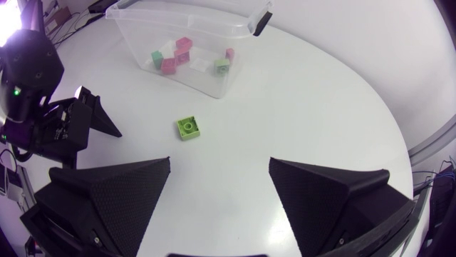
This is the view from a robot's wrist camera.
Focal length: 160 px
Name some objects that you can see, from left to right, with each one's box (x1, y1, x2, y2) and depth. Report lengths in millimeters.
clear plastic bin: [106, 0, 273, 98], 209 mm
green toy block: [152, 51, 164, 69], 284 mm
pink toy block: [161, 58, 176, 74], 297 mm
pink toy block: [174, 48, 190, 65], 249 mm
pink toy block: [176, 37, 192, 49], 216 mm
green toy block: [177, 116, 200, 141], 277 mm
green toy block: [214, 59, 230, 76], 234 mm
pink toy block: [225, 48, 234, 64], 206 mm

